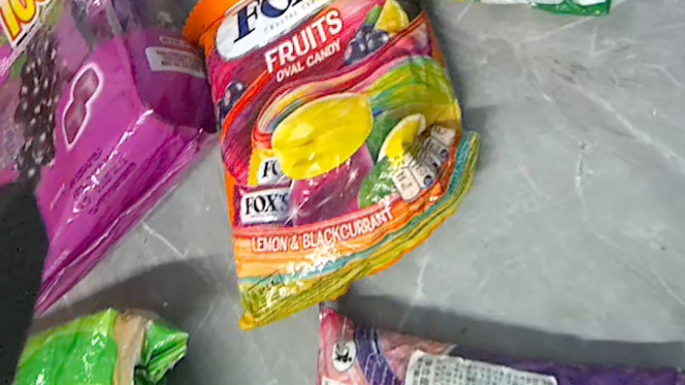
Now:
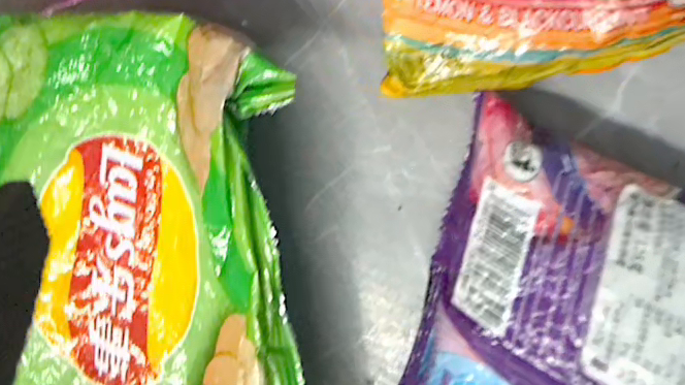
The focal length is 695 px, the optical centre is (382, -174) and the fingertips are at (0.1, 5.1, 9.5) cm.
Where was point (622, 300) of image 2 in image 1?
out of view
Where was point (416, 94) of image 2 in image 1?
[265, 321]
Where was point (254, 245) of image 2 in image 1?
out of view
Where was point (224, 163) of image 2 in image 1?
out of view
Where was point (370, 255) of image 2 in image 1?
out of view
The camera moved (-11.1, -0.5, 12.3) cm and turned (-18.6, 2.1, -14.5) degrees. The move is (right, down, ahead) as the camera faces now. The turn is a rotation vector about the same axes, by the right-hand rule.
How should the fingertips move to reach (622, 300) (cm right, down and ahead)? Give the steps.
Same point in image 1: out of view, so can't triangulate
Depth ≈ 19.6 cm
Right of the camera ≈ 6.8 cm
Down from the camera ≈ 12.5 cm
Offset = (right, down, depth) − fingertips = (6.8, 12.5, 19.6) − (0.1, 5.1, 9.5) = (6.7, 7.4, 10.1) cm
Between the fingers? no
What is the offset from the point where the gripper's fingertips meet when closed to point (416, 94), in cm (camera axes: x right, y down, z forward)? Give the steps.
Same point in image 1: (265, 321)
Lens distortion: small
Without the rotation = (265, 321) rotated by (18.6, -2.1, 14.5) degrees = (179, 2)
Shift in x = 179 − 416 = -237 px
Pixels from centre = 179 − 382 = -203 px
Depth = (focal length × move right − pixels from centre × move ahead) / shift = (695 × (-11.1) − (-203) × 12.3) / (-237) = (-7714.5 − (-2496.9)) / (-237) = -5217.6 / (-237) = 22.0 cm
Right of the camera ≈ 1.1 cm
Down from the camera ≈ 7.9 cm
Offset = (right, down, depth) − fingertips = (1.1, 7.9, 22.0) − (0.1, 5.1, 9.5) = (1.0, 2.8, 12.5) cm
Between the fingers? no
